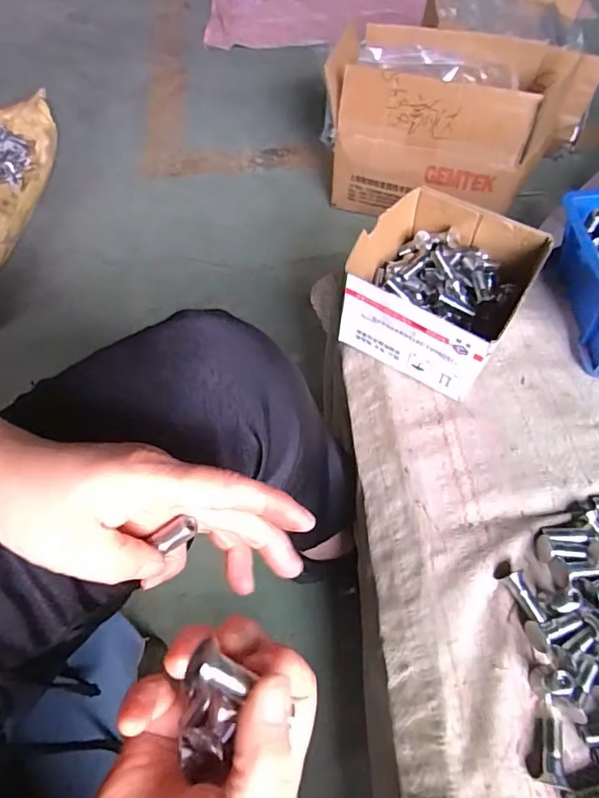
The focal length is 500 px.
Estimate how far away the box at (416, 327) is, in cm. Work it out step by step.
Opposite edges: (473, 205), (390, 367)
Physical span ~ 16.5 cm
Span in pixels = sqrt((473 - 390)**2 + (367 - 205)**2) = 182 px
Depth = focal length * physical span / span in pixels = 500 * 16.5 / 182 = 45.3 cm
